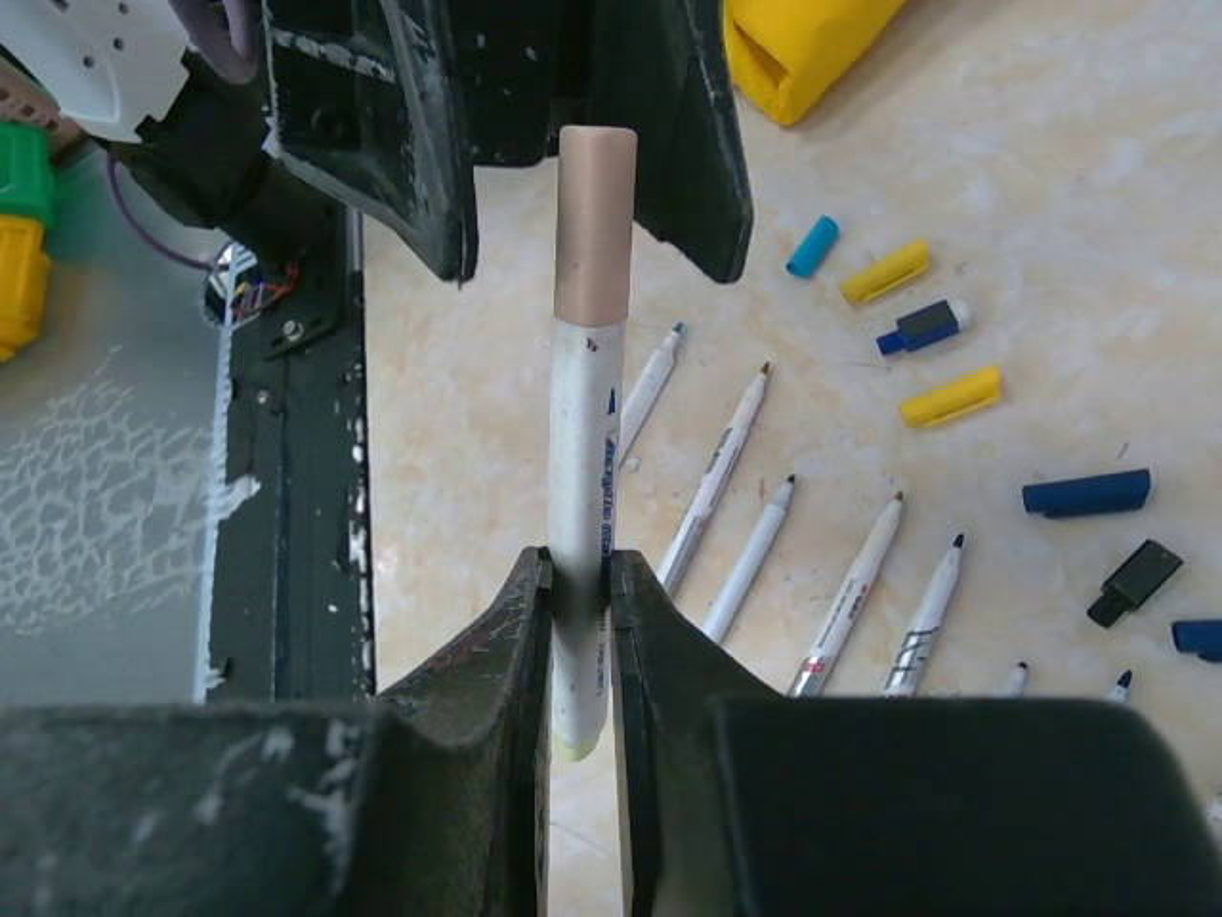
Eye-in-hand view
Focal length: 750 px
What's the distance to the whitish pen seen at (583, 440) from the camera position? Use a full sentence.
Looking through the camera, the whitish pen seen at (583, 440) is about 130 mm away.
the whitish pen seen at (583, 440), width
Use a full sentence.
The whitish pen seen at (583, 440) has a width of 12 mm.
